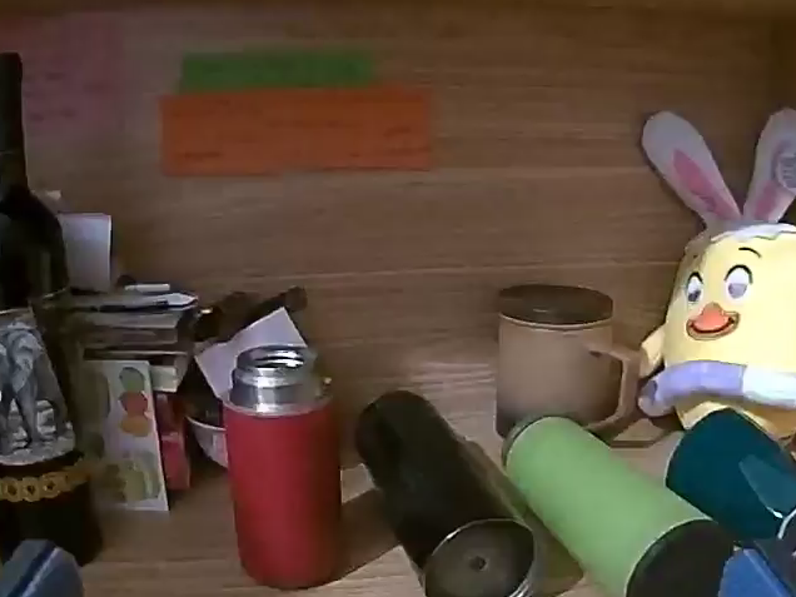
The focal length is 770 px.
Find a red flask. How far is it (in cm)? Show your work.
Position in the image: (280, 408)
Opposite edges: (230, 471), (338, 462)
Size in pixels = √((338 - 230)² + (471 - 462)²) = 108 px
Actual size ≈ 5.8 cm
Depth = focal length × actual size / size in pixels = 770 × 5.8 / 108 = 41.4 cm
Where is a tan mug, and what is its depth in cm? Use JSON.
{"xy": [560, 363], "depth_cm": 55.4}
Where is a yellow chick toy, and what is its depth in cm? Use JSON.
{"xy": [754, 313], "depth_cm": 52.8}
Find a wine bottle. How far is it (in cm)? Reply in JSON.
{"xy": [3, 250], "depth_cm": 36.4}
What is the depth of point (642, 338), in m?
0.67
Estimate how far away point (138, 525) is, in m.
0.47
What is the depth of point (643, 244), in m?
0.65
